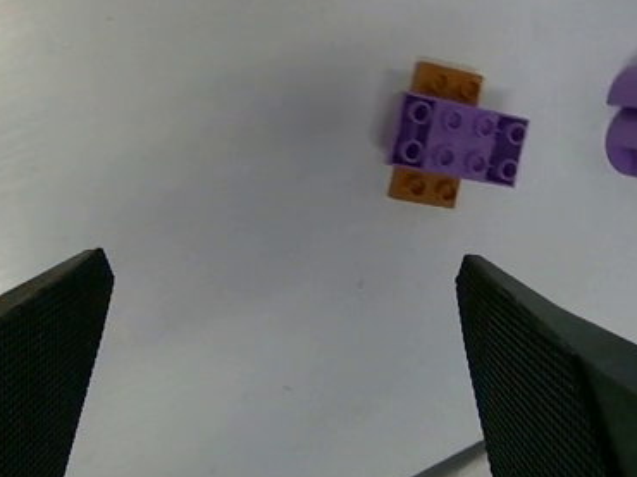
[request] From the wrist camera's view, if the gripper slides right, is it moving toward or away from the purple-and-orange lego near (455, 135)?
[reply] toward
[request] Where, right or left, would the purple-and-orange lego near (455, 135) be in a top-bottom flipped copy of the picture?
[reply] right
